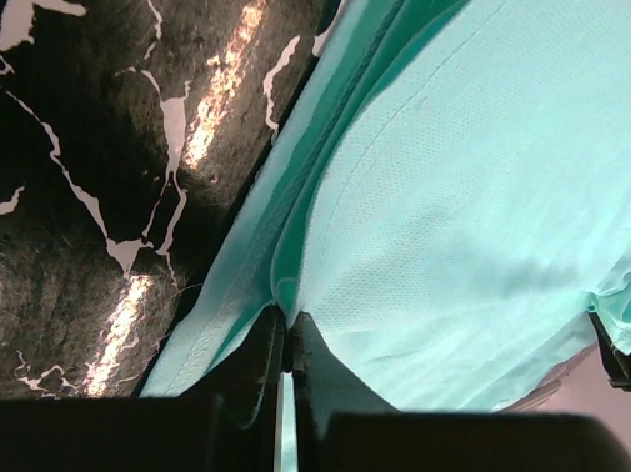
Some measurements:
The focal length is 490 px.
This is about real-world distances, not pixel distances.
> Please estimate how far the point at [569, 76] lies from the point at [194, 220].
127mm.
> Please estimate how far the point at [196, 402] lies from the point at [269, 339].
78mm.
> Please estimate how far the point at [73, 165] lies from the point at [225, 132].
31mm.
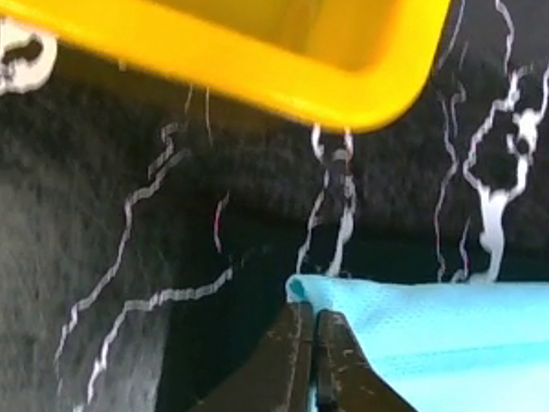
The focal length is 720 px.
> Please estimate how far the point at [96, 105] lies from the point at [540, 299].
156mm.
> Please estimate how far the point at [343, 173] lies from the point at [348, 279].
33mm.
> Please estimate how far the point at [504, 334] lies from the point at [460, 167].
60mm.
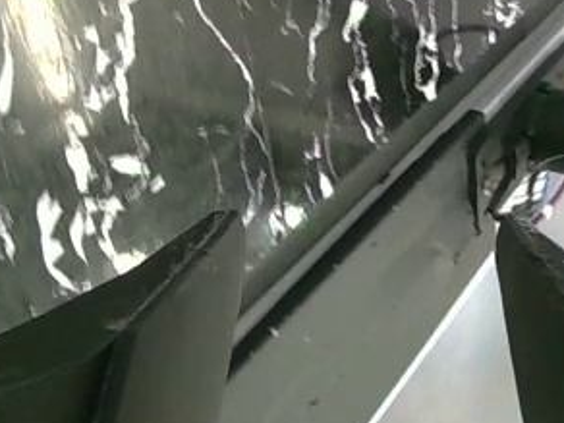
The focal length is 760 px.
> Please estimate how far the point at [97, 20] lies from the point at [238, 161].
91mm.
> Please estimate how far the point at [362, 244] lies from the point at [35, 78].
218mm.
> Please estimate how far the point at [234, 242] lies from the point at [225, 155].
166mm.
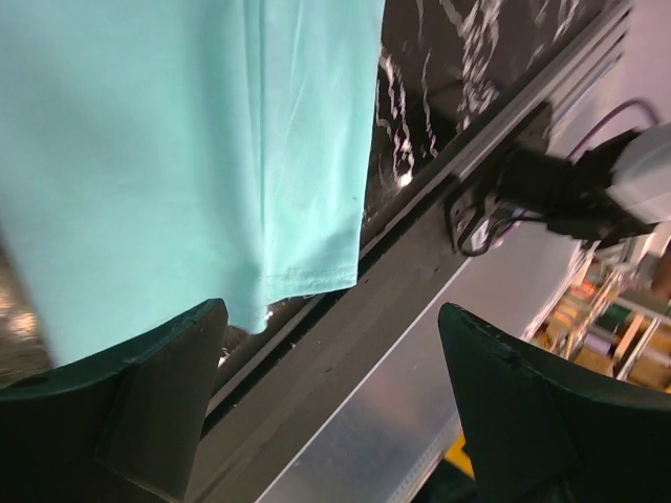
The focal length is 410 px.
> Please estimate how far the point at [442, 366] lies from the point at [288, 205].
407mm.
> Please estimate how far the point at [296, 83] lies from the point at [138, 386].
187mm.
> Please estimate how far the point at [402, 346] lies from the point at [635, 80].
518mm.
